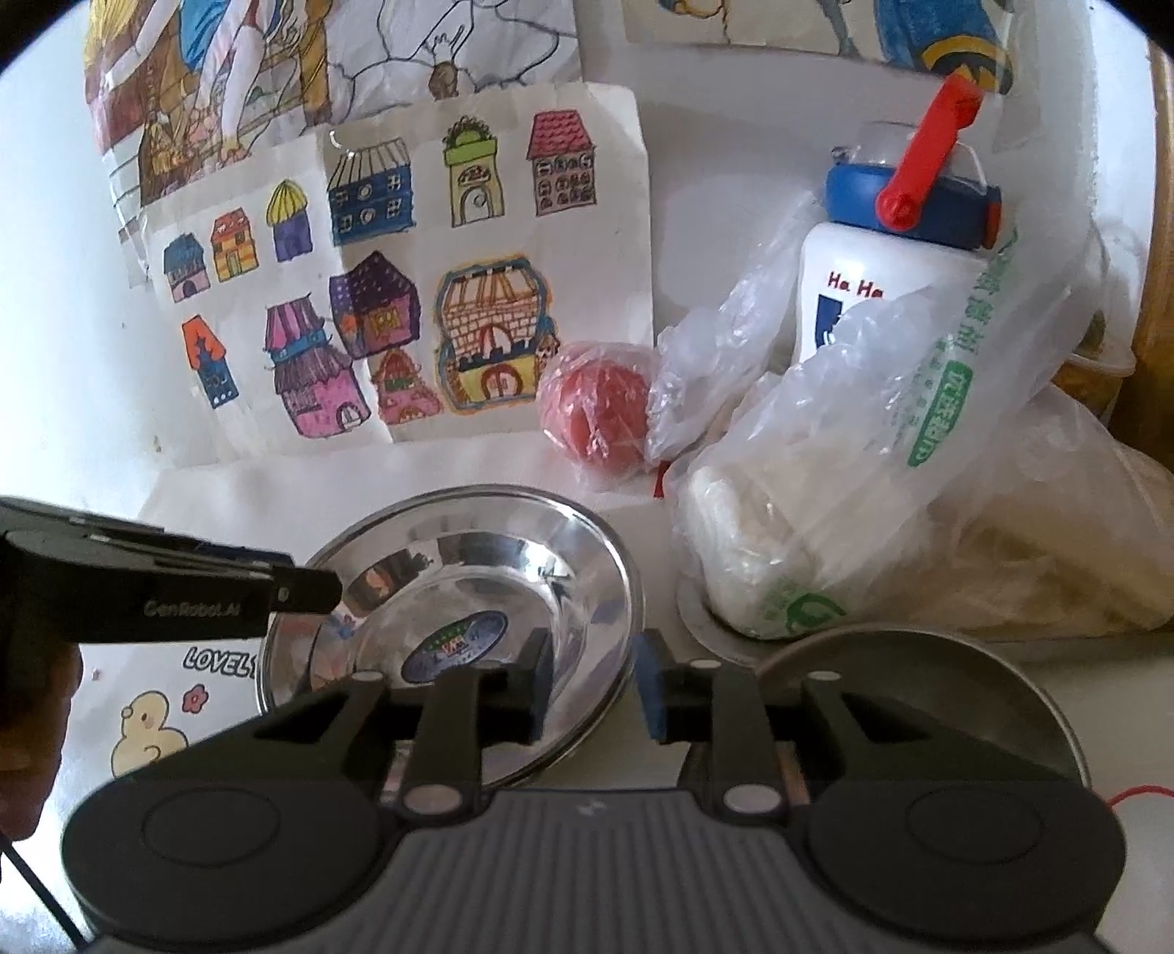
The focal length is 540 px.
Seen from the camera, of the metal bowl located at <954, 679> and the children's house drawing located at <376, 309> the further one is the children's house drawing.
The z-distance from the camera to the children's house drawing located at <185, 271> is 0.30 m.
